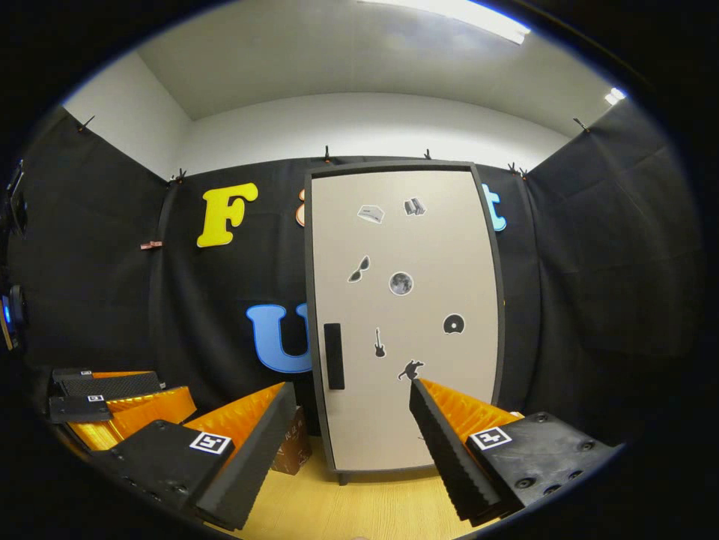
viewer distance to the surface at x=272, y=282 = 86.9 centimeters.
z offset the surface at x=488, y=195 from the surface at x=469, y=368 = 60.3 centimeters.
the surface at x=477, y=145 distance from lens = 117.4 centimeters.
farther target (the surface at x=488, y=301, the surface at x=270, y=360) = The surface at x=270, y=360.
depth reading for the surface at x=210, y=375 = 77.2 centimeters.
